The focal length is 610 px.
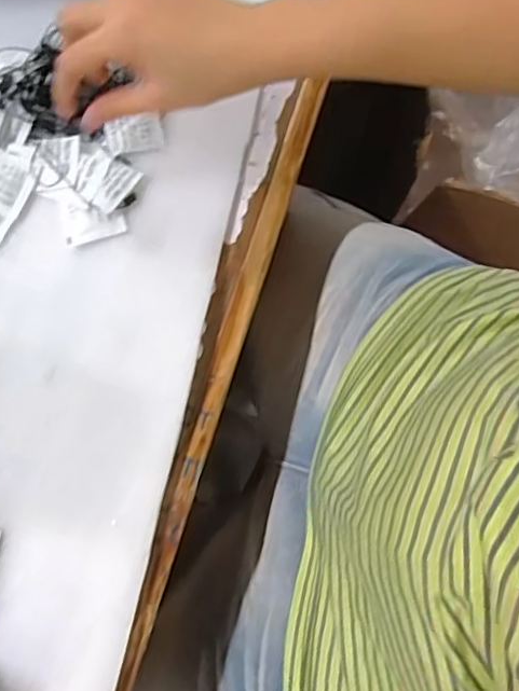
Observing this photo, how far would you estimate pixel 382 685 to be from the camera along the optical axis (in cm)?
39.4

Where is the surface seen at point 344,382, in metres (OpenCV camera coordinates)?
(0.060, 0.024, 0.457)

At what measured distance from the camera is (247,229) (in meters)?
0.431

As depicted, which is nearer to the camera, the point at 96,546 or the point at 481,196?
the point at 96,546

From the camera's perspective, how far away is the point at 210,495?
1111 millimetres

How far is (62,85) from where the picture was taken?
1.148ft

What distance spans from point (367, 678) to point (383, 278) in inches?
10.36

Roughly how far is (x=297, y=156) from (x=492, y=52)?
153mm

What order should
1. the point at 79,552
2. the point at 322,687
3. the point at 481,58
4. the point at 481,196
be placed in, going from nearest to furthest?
1. the point at 481,58
2. the point at 79,552
3. the point at 322,687
4. the point at 481,196

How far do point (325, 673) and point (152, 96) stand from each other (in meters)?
0.375

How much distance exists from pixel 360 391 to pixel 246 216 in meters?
0.147

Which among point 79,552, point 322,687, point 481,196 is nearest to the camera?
point 79,552

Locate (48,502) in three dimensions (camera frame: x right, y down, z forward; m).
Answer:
(-0.132, 0.096, 0.386)

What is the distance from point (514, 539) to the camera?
28.6 cm

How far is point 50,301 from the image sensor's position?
40.6cm

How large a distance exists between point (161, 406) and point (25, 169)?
19.3 centimetres

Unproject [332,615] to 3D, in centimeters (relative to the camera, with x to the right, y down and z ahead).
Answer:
(4.5, 16.9, 42.1)

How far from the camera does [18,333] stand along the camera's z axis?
1.322 ft

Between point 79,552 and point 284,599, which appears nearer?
point 79,552

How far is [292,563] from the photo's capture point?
1.504ft

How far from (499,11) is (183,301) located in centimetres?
25.4

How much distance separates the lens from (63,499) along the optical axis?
1.272 feet

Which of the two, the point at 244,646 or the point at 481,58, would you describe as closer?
the point at 481,58
